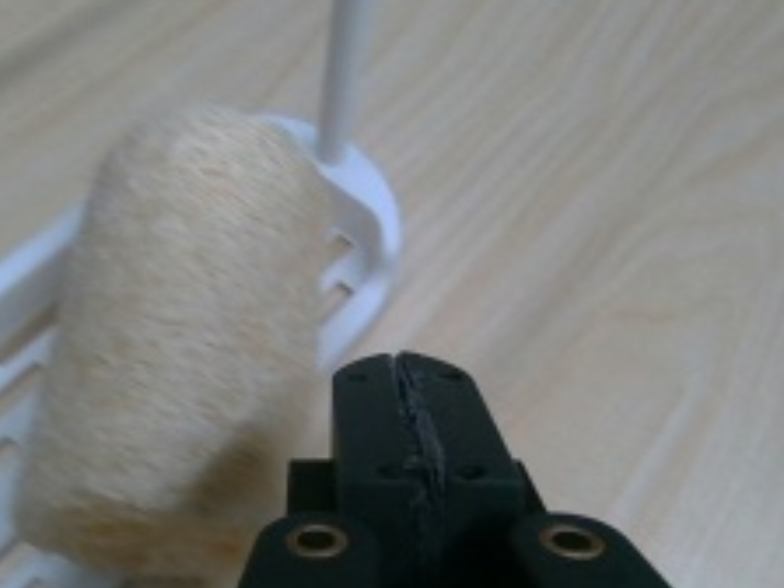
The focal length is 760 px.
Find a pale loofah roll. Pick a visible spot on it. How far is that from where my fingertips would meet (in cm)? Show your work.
Where the fingertips would meet: at (394, 421), depth ≈ 11.4 cm
Pale loofah roll: at (187, 330), depth ≈ 12.3 cm
Ahead = object depth - fingertip depth = 12.3 - 11.4 = 0.9 cm
Right of the fingertips ≈ -3.3 cm
Down from the fingertips ≈ -1.4 cm
Total distance = √(ahead² + right² + down²) = √(0.9² + (-3.3)² + (-1.4)²) = 3.7 cm
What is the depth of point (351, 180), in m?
0.186
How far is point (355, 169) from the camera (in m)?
0.188
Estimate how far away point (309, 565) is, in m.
0.068
